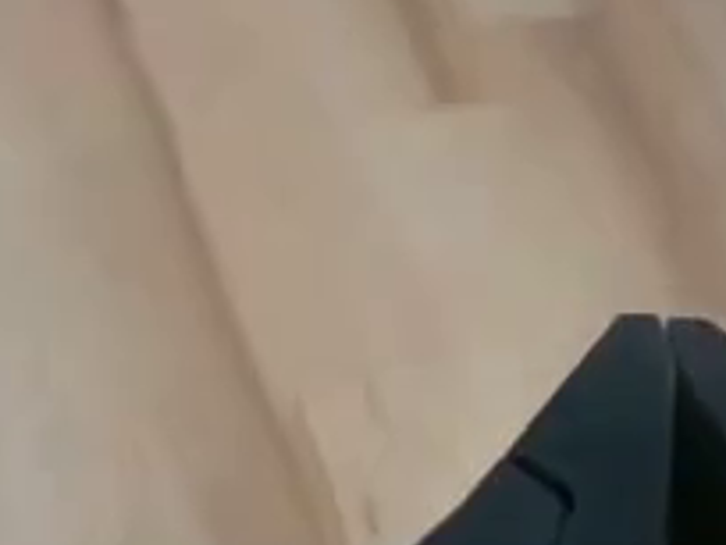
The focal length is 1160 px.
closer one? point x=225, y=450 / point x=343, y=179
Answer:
Of point x=225, y=450 and point x=343, y=179, the lower depth value goes to point x=225, y=450.
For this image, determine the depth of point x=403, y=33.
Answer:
From the viewpoint of this photo, point x=403, y=33 is 307 mm away.
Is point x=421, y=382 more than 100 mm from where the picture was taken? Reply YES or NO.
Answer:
YES.
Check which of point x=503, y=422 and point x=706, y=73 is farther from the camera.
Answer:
Of the pair point x=503, y=422 and point x=706, y=73, the one farther out is point x=706, y=73.
